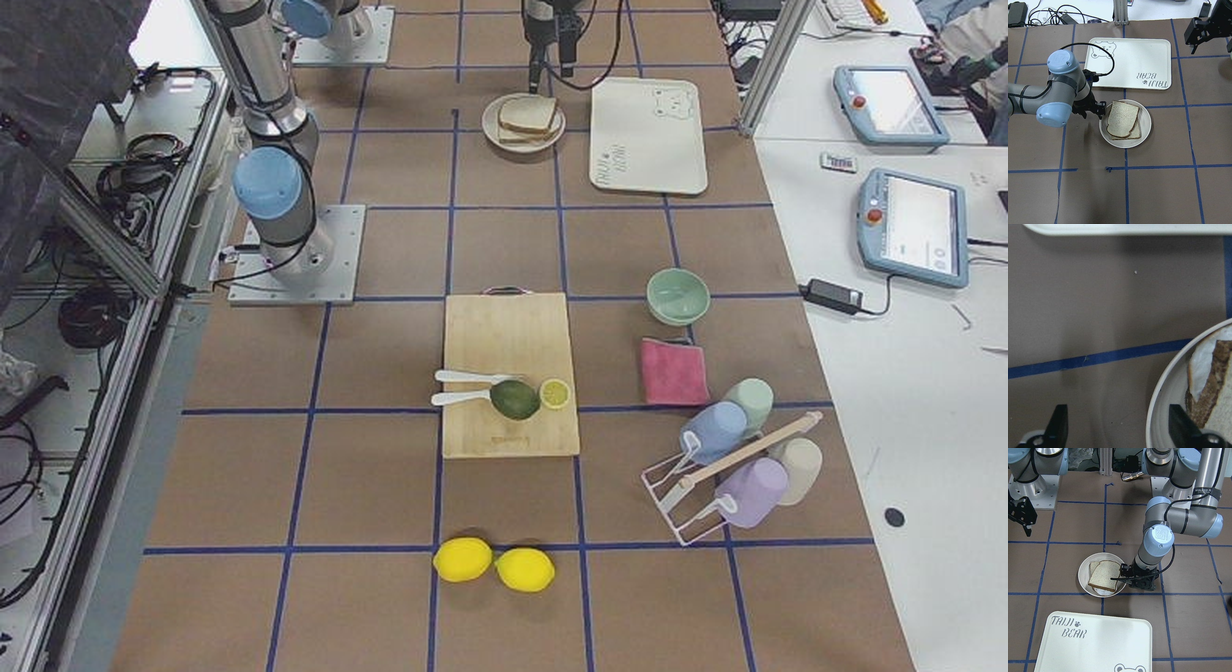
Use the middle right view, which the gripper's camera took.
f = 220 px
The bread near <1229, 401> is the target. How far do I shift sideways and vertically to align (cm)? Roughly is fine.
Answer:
Right 8 centimetres / up 1 centimetre.
